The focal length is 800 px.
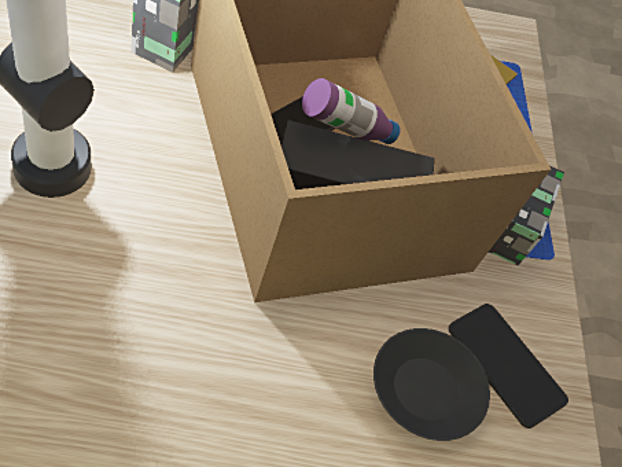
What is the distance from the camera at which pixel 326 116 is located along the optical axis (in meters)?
0.951

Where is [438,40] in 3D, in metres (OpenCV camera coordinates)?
(0.166, -0.253, 1.071)

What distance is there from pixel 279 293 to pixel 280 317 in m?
0.030

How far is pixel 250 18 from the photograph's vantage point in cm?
111.4

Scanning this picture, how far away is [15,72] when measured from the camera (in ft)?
2.825

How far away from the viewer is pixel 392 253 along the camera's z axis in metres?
0.964

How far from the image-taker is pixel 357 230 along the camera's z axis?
0.893 metres

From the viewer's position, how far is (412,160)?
1026mm

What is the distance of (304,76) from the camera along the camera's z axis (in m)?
1.204

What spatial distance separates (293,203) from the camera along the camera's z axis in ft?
2.656

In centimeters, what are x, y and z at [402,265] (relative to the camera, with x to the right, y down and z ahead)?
(11.3, 4.0, 100.1)

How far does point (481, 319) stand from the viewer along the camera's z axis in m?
1.027

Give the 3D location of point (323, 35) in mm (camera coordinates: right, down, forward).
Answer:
(17, -292, 1185)
